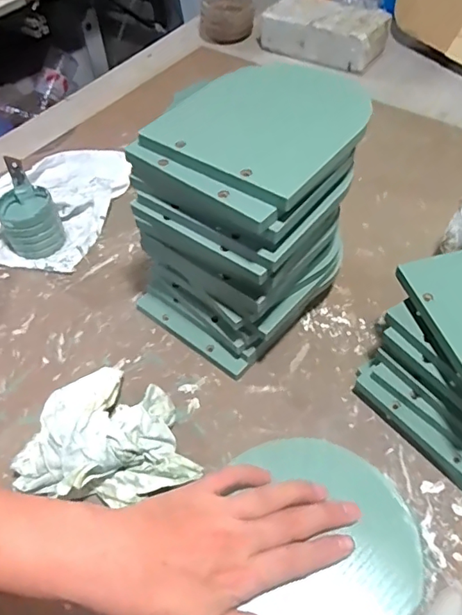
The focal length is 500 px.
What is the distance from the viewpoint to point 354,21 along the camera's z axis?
2.807 feet

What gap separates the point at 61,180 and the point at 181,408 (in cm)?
41.1

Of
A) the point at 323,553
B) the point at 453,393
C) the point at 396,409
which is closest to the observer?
the point at 323,553

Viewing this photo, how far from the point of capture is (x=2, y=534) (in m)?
0.264

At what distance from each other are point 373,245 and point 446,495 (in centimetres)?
29.8

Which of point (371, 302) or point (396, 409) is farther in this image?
point (371, 302)

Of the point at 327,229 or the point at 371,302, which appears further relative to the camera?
the point at 371,302

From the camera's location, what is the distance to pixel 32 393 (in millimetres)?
499

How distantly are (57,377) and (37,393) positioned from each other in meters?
0.025

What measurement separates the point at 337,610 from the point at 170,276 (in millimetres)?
345

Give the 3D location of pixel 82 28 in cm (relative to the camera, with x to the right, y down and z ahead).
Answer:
(-51.5, -96.6, 175.7)

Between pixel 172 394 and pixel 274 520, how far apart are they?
204mm

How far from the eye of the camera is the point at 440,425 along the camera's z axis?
428 mm

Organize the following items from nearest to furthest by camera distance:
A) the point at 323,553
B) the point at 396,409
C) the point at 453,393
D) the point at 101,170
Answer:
the point at 323,553, the point at 453,393, the point at 396,409, the point at 101,170

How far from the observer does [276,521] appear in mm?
312

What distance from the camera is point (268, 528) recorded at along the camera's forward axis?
12.13 inches

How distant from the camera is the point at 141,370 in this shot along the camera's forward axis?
1.675 ft

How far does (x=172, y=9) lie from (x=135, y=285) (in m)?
1.366

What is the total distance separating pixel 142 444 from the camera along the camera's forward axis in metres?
0.421

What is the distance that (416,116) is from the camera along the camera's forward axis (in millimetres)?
781

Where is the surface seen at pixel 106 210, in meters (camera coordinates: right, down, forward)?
(-0.163, -0.127, 0.661)

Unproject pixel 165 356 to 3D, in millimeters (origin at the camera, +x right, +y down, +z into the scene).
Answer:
(-68, 51, 521)

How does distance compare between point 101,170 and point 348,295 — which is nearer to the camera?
point 348,295
